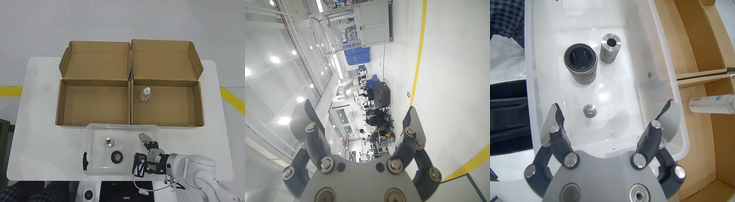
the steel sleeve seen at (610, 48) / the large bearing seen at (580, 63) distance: 7.0cm
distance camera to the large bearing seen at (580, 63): 19.1cm
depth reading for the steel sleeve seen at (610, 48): 17.0cm
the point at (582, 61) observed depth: 18.5cm
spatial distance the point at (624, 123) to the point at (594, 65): 14.4cm
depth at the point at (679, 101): 12.7cm
